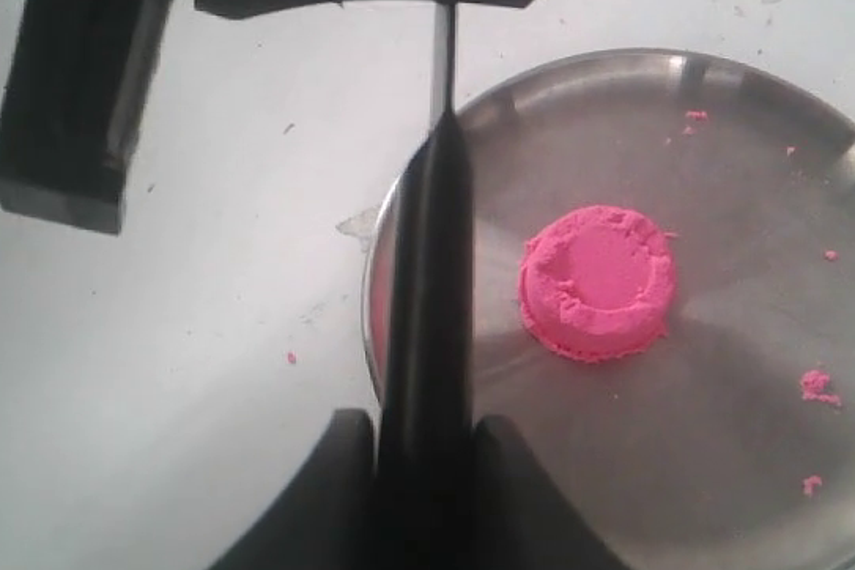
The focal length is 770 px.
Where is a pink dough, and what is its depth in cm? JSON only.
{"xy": [595, 290], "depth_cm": 34.3}
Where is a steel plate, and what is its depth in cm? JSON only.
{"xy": [684, 444], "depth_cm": 33.3}
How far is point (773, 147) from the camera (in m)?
0.383
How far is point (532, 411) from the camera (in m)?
0.345
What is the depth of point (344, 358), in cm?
37.2
